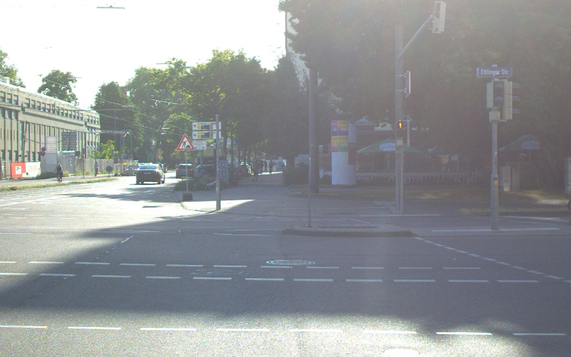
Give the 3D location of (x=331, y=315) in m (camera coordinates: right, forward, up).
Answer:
(0.49, 12.77, -1.45)

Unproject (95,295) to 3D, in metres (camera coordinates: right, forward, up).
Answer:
(-2.22, 14.12, -1.35)

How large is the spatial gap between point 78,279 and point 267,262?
4.02 m

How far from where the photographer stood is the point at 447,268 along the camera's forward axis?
18.3 m

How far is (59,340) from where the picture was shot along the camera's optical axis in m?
10.7

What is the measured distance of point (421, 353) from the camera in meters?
10.4

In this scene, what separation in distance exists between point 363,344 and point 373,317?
6.15 feet

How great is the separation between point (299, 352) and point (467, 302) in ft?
14.7

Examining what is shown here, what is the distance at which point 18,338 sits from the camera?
10739 mm

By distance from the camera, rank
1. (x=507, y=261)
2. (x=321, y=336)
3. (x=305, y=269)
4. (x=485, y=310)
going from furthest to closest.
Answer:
(x=507, y=261) > (x=305, y=269) > (x=485, y=310) > (x=321, y=336)

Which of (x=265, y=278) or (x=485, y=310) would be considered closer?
(x=485, y=310)

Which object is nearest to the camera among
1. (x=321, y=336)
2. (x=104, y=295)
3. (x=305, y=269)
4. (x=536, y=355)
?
(x=536, y=355)

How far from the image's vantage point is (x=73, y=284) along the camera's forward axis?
15.4 meters

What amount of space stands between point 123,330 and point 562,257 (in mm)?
10330

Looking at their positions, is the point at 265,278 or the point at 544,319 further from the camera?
the point at 265,278

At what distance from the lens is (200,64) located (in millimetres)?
79894

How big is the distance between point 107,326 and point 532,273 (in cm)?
801

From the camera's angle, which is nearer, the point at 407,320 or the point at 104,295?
the point at 407,320

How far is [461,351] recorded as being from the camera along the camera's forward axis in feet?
34.3

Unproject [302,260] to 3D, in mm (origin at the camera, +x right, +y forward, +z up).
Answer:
(278, 19480, -1312)

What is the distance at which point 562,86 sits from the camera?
44497 mm

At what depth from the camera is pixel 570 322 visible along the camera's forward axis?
494 inches

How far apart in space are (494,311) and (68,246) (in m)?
10.5
